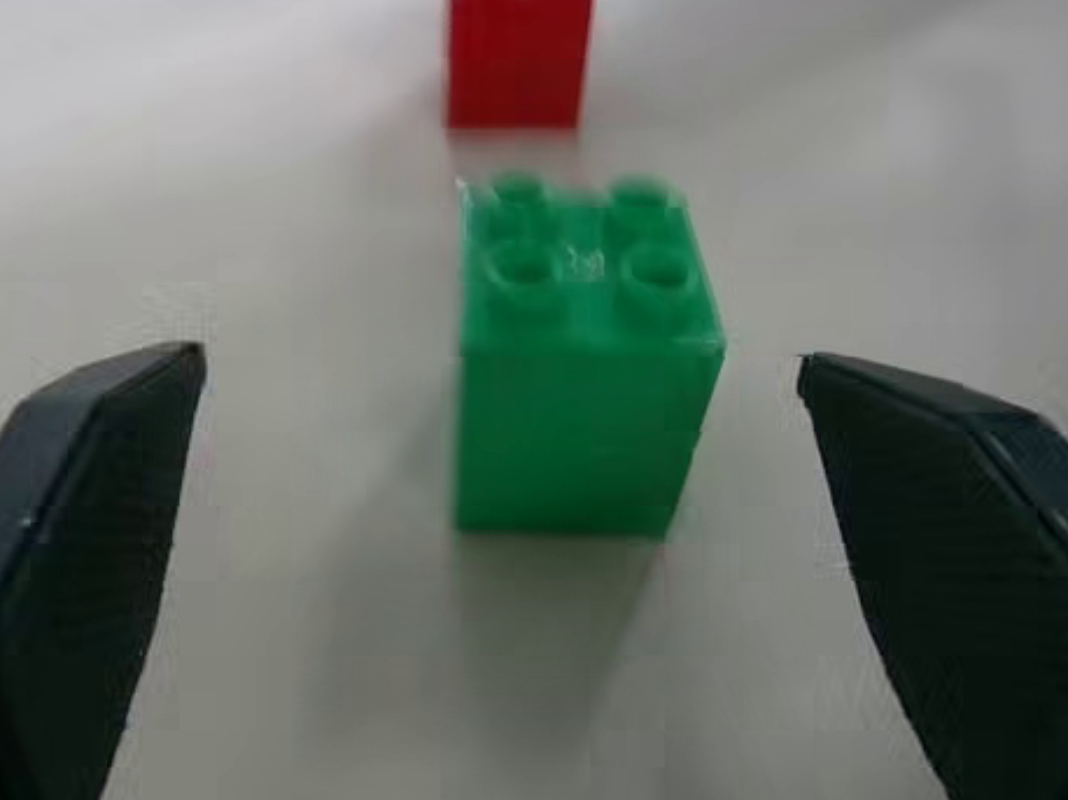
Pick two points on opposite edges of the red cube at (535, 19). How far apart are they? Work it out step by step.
Physical span ≈ 3.1 cm
Opposite edges: (448, 19), (591, 19)
Span in the image = 591 - 448 = 143 px
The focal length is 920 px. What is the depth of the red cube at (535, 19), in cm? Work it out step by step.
Depth = focal length * physical span / span in the image = 920 * 3.1 / 143 = 19.9 cm
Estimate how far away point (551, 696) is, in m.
0.112
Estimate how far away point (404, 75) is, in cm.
23.2
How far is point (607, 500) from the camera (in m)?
0.125
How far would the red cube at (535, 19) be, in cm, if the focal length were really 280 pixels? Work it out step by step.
Depth = focal length * physical span / span in the image = 280 * 3.1 / 143 = 6.1 cm
